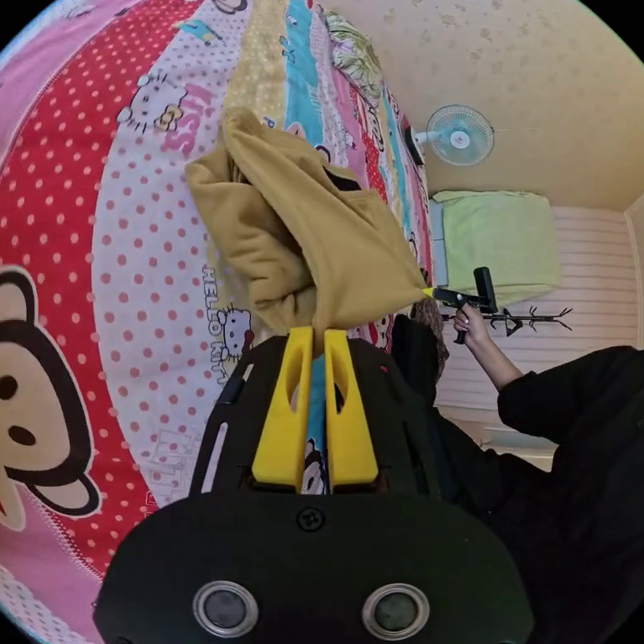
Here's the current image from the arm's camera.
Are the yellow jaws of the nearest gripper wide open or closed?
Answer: The yellow jaws are nearly closed, gripping the tan fabric.
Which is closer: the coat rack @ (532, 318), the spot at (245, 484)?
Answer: Of the coat rack @ (532, 318) and the spot at (245, 484), the camera is closer to the spot at (245, 484).
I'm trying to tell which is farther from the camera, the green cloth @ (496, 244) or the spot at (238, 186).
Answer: Seen from the camera, of the green cloth @ (496, 244) and the spot at (238, 186) the further one is the green cloth @ (496, 244).
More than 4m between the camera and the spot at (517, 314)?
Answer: nope
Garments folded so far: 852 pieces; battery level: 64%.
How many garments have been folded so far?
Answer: So far, 852 pieces have been folded.
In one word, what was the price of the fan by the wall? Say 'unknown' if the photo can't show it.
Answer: Unknown
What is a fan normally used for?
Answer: Moving air to cool people
